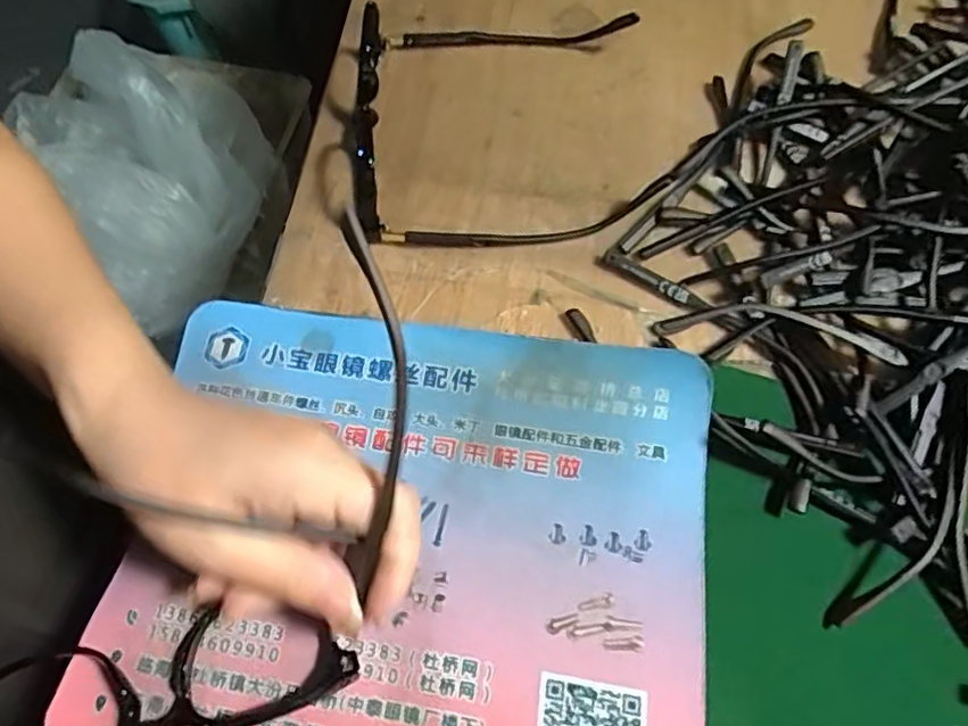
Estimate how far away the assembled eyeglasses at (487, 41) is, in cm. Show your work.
Opposite edges: (352, 176), (670, 176)
True size ~ 16.8 cm
Size in the image = 670 - 352 = 318 px
Focal length ~ 660 px
Distance = focal length * true size / size in the image = 660 * 16.8 / 318 = 34.9 cm
